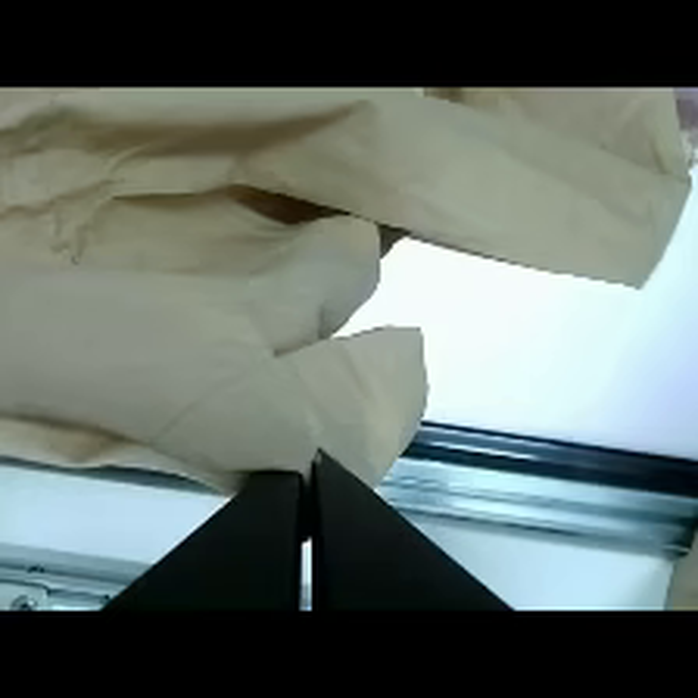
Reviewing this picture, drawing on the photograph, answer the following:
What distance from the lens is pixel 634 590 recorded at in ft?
1.62

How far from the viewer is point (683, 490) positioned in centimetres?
47.1

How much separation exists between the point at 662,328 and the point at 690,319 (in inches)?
0.65

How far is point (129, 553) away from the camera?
1.703 ft

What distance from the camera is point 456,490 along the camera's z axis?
48.3 cm

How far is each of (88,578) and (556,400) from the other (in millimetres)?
354

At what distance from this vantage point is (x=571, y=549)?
492 millimetres

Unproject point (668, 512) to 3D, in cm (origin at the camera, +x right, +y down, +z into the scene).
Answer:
(24.3, 8.3, 47.7)

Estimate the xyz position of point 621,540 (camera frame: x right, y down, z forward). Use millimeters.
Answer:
(216, 104, 486)

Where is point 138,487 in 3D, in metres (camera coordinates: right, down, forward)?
(-0.116, 0.071, 0.502)

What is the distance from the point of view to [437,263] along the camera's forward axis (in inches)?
17.38

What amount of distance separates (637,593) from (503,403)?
16.8cm

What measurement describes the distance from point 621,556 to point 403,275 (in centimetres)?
24.6

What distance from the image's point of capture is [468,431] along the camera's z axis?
47.0 cm

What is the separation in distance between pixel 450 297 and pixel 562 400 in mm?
101

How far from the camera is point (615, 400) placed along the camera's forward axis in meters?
0.46

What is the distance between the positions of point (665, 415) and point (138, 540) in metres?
0.37

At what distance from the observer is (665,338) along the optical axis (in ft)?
1.46
